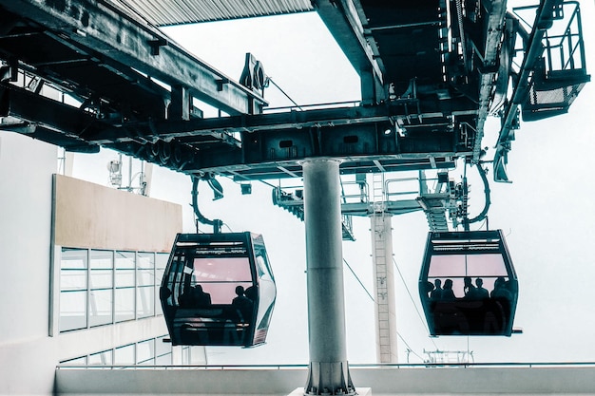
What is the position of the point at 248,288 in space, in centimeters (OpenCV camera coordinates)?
(-66, 121, 876)

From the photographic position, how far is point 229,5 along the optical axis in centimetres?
1071

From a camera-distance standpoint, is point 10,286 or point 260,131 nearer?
point 260,131

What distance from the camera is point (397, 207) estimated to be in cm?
2486

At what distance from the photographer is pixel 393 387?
12.6 m

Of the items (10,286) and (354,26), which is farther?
(10,286)

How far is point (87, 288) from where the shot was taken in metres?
17.4

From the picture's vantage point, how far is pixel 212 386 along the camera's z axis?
1337 cm

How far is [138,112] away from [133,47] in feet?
7.48

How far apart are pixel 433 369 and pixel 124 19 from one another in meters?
9.46

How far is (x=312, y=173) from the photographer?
10.8 m

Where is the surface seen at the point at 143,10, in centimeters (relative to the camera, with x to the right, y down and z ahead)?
(-248, -303, 1057)

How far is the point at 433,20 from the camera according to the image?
6.55 metres

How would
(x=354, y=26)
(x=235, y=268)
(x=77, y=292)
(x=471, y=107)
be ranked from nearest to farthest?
(x=354, y=26), (x=471, y=107), (x=235, y=268), (x=77, y=292)

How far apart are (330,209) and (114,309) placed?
10.2 m

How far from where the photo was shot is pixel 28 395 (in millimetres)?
14906

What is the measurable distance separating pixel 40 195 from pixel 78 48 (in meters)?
11.2

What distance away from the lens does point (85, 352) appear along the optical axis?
17281 mm

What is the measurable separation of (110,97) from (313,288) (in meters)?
4.74

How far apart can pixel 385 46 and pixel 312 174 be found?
3.60 metres

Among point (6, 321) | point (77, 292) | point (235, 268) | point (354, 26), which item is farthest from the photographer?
point (77, 292)

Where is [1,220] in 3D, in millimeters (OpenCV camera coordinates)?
(-6560, 505, 14484)
